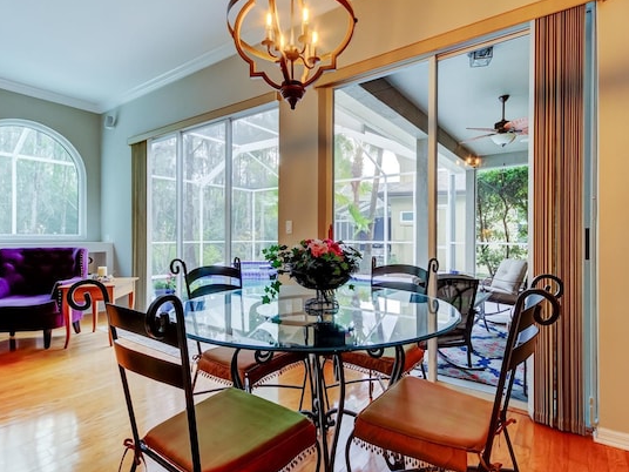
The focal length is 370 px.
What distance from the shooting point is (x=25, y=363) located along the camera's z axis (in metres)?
3.13

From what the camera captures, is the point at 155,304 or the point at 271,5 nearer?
the point at 155,304

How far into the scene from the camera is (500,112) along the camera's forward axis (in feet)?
9.73

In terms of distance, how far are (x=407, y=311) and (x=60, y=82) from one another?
504 cm

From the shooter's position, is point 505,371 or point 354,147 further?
point 354,147

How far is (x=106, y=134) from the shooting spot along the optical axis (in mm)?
5297

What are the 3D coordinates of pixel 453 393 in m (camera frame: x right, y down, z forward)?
(0.55, 0.62, 1.43)

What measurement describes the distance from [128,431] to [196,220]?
2.67 meters

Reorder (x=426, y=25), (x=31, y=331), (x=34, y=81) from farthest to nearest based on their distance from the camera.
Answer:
(x=34, y=81)
(x=31, y=331)
(x=426, y=25)

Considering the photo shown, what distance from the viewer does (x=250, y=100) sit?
3523 mm

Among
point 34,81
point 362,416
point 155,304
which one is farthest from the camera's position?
point 34,81

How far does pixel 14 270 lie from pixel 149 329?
13.6 feet

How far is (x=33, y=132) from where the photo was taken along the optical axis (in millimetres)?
4796

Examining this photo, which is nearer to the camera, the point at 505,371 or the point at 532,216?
the point at 505,371

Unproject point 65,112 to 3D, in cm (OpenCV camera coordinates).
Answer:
(-342, -170, 503)

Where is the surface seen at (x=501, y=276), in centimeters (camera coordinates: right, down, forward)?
(148, 32, 289)

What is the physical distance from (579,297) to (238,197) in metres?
3.10

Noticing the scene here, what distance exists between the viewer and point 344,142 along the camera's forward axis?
3.18m

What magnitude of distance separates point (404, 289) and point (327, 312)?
3.02 ft

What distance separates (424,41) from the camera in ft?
8.18

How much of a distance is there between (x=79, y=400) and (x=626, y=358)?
3.24m

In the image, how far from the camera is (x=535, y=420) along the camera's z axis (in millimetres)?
2074

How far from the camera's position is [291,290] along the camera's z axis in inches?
91.3
